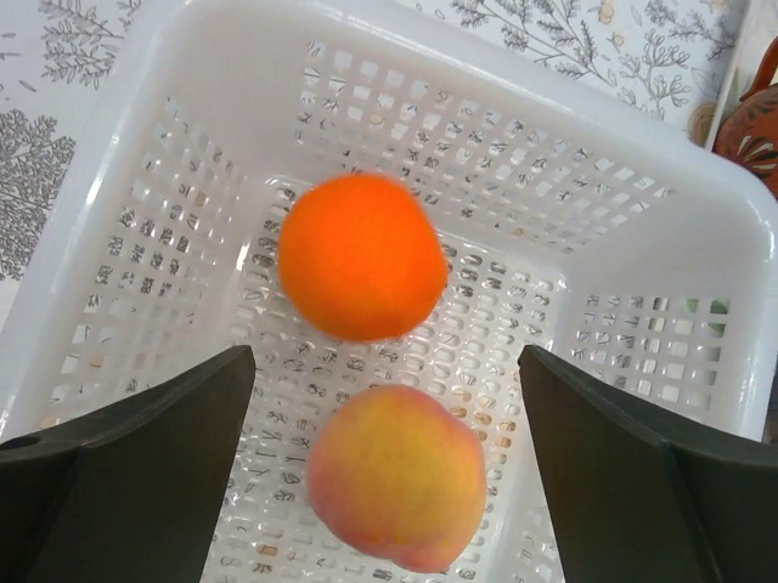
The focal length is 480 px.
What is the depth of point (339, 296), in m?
0.190
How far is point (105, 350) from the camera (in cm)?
17.2
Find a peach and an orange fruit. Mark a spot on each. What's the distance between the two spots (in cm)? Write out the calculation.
Peach: pixel (395, 482), depth ≈ 17.6 cm
Orange fruit: pixel (362, 270), depth ≈ 18.8 cm
Gap across the image ≈ 8.0 cm
Depth gap = 18.8 - 17.6 = 1.2 cm
Total distance = √(gap across the image² + depth gap²) = √(8.0² + 1.2²) = 8.1 cm
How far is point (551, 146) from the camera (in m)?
0.197
